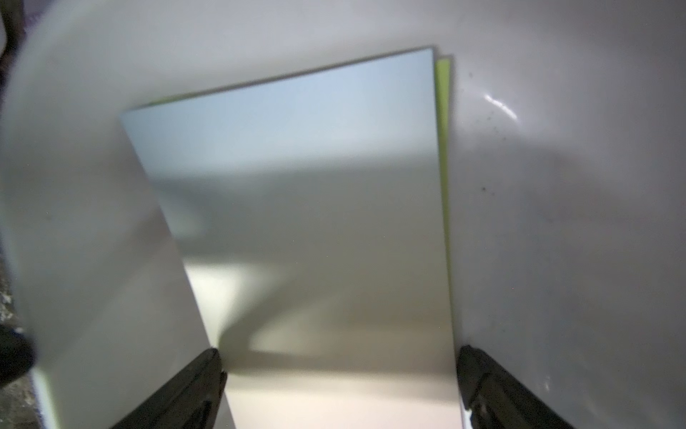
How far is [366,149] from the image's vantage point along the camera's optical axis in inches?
2.80

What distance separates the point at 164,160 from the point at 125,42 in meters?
0.028

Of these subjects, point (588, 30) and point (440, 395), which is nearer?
point (588, 30)

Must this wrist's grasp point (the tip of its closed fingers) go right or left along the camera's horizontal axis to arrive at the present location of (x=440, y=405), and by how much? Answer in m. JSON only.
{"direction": "right", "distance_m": 0.036}

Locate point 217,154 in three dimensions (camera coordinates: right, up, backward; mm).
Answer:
(-37, 19, -73)

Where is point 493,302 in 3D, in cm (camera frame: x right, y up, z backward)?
(5.6, -2.8, -8.8)

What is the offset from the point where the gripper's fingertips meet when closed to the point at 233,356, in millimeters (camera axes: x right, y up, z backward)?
(-39, 4, 7)

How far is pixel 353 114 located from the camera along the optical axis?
0.069 metres

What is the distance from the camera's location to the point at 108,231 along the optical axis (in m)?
0.073

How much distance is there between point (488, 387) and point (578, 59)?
9.2 centimetres

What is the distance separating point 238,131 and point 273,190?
0.062 feet

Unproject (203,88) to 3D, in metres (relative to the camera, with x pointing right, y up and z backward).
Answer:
(-0.040, 0.036, -0.071)

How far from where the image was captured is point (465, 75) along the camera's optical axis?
7.2 cm

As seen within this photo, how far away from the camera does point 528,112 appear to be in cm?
7.1

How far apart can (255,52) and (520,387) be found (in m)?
0.121

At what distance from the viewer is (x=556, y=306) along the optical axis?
3.25 inches

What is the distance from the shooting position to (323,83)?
6.6cm

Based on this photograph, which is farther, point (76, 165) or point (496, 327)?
point (496, 327)

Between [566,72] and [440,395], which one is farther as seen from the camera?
[440,395]

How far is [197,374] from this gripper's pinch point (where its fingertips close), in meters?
0.050

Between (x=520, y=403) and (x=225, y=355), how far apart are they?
93mm

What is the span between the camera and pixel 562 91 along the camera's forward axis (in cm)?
6.7

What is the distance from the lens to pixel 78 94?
0.063 m

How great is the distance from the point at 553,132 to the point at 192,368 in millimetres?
131
